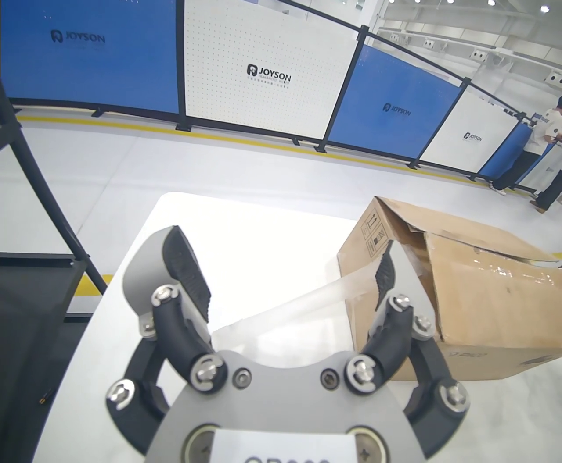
the point at <290, 10> camera depth:
1.56 m.
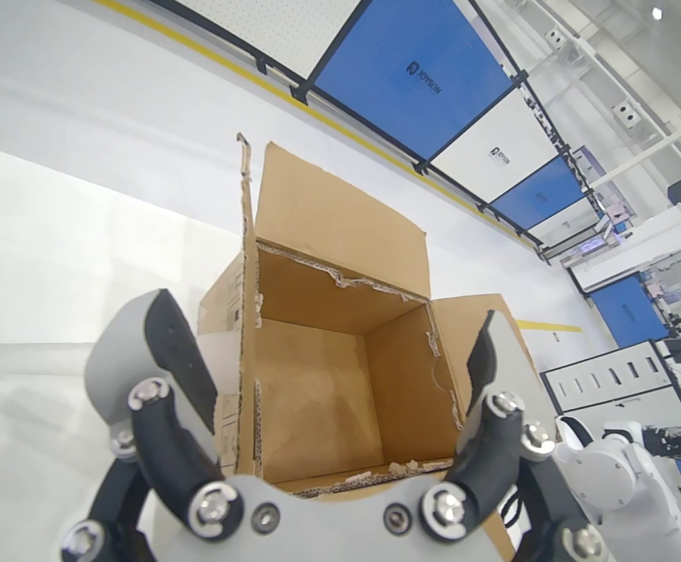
the point at <375, 314> camera depth:
0.50 m.
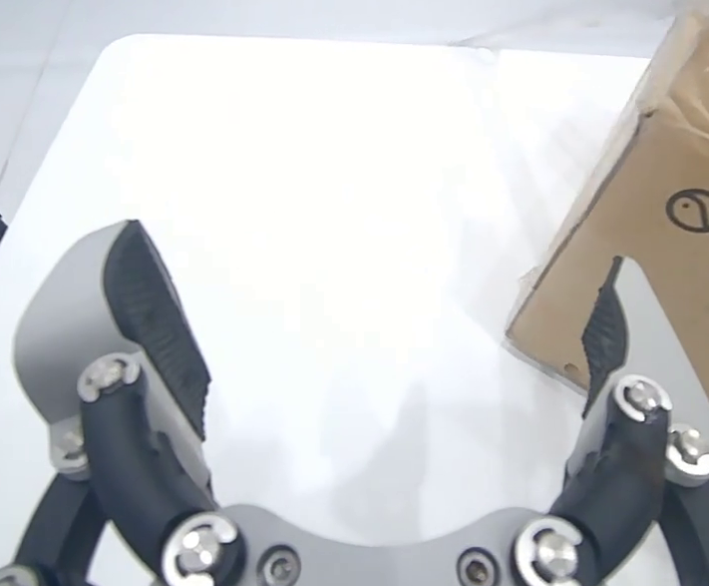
the point at <320, 199> camera depth:
0.33 m.
